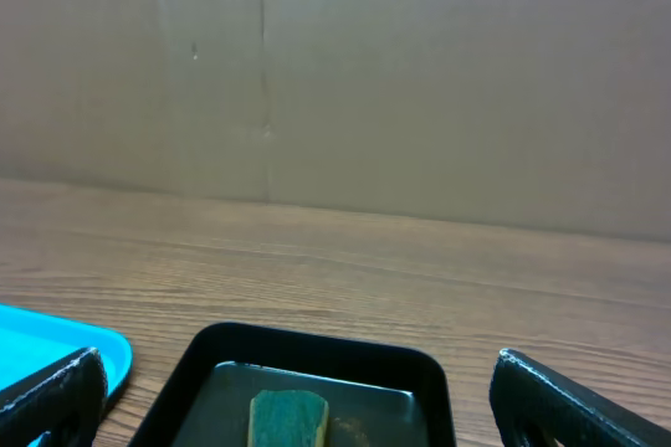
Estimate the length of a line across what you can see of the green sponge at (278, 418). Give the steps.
Real size ≈ 5.0 cm
Edge pixels: (250, 418), (327, 418)
Apparent size = 327 − 250 = 77 px
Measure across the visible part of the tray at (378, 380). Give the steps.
Real size ≈ 19.3 cm
Edge pixels: (165, 384), (446, 384)
Apparent size = 446 − 165 = 281 px
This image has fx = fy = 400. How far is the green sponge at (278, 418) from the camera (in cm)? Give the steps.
Depth = focal length × real size / apparent size = 400 × 5.0 / 77 = 26.0 cm
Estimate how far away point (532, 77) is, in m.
0.51
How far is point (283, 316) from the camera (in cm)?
40.5
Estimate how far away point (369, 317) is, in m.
0.41
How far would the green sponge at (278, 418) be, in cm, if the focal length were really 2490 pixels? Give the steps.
Depth = focal length × real size / apparent size = 2490 × 5.0 / 77 = 161.7 cm
